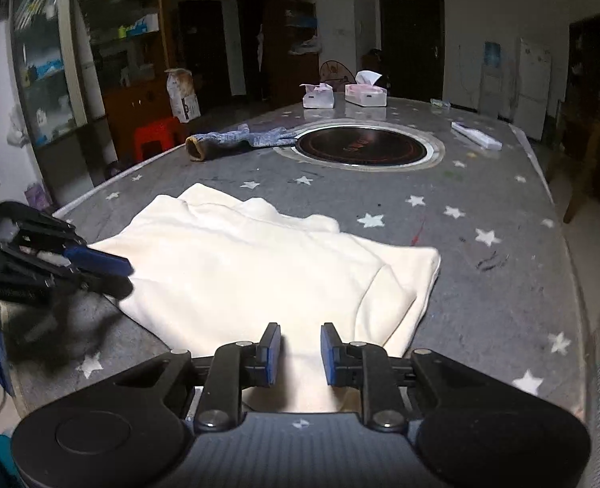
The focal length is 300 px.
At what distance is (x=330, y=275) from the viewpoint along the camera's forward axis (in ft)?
0.661

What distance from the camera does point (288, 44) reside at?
3307 mm

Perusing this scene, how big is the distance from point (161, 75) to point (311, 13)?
2683 mm

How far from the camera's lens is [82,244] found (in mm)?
196

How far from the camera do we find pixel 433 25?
331.3 centimetres

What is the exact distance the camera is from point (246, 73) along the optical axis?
4222 mm

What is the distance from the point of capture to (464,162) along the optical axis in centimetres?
43.5

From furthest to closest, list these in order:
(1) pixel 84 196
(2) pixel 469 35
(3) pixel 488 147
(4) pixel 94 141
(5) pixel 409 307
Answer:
1. (2) pixel 469 35
2. (4) pixel 94 141
3. (3) pixel 488 147
4. (1) pixel 84 196
5. (5) pixel 409 307

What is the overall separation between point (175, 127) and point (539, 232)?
7.221ft

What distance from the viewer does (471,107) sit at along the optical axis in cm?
374.5

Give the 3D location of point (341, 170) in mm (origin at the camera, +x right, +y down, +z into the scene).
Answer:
(57, -104, 405)

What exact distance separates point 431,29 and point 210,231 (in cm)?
503.5

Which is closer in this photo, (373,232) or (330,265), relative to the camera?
(330,265)

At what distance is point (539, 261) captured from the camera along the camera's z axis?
0.752 ft

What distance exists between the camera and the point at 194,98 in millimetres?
2102

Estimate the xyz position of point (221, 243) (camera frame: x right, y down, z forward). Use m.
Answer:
(-0.065, -0.001, 0.239)

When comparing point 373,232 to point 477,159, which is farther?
point 477,159

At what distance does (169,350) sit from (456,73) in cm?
504.1

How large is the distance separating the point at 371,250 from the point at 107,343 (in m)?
0.218

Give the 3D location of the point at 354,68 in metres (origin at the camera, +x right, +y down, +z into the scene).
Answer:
(0.772, -2.513, 3.652)

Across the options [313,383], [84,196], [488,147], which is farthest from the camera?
[488,147]

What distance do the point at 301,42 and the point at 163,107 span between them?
8.139 feet
